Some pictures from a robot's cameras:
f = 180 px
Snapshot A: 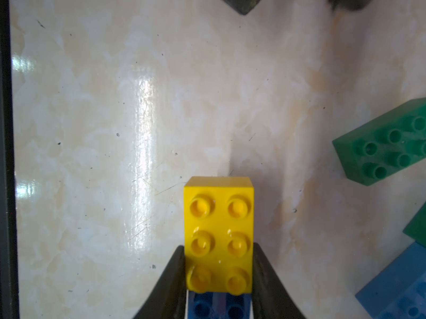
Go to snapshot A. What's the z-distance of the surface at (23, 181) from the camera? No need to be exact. 0.15 meters
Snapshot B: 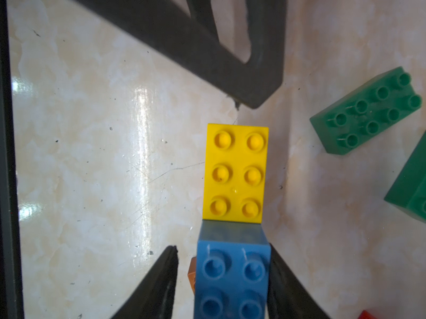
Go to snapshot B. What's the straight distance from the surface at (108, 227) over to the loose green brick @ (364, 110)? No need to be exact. 0.22 meters
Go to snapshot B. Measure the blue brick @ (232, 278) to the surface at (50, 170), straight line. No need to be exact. 0.17 meters
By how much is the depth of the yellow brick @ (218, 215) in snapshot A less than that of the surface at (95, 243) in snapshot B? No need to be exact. 0.08 meters
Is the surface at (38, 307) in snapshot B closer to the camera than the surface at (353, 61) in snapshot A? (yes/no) no
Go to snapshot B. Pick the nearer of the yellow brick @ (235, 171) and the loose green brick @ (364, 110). the yellow brick
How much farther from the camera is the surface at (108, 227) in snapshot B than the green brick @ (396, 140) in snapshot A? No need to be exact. 0.05 meters
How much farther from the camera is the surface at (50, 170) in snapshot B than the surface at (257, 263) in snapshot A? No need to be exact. 0.08 meters
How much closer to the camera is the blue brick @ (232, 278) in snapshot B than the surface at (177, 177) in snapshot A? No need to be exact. 0.07 meters
